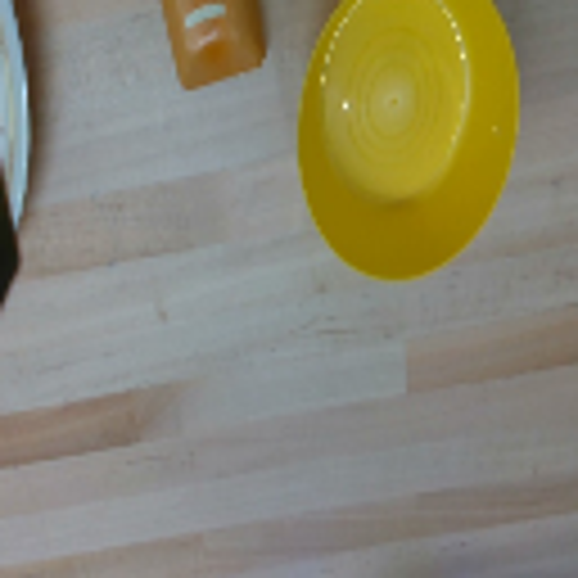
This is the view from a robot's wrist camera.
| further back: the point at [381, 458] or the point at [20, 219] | the point at [381, 458] |
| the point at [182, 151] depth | 33.9 centimetres |
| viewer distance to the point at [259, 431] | 41.9 centimetres |
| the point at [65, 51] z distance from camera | 31.8 centimetres |
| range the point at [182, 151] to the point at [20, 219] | 10.6 centimetres |
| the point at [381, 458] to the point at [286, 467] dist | 7.3 centimetres |
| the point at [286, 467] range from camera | 43.2 centimetres |
